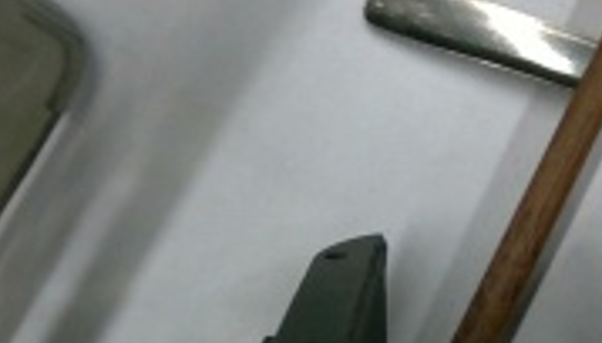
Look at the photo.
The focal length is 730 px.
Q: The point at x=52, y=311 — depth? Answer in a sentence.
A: In camera coordinates, the point at x=52, y=311 has a depth of 13 cm.
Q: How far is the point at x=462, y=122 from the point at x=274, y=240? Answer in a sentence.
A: Measured point to point, the point at x=462, y=122 and the point at x=274, y=240 are 4 cm apart.
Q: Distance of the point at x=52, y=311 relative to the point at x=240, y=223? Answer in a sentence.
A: As the crow flies, the point at x=240, y=223 to the point at x=52, y=311 is 3 cm.
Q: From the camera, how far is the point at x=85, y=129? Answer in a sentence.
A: Looking through the camera, the point at x=85, y=129 is about 13 cm away.
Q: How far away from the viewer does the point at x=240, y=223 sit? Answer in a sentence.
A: The photo places the point at x=240, y=223 at a depth of 12 cm.
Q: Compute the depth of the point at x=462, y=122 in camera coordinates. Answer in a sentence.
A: Relative to the camera, the point at x=462, y=122 sits at a depth of 11 cm.
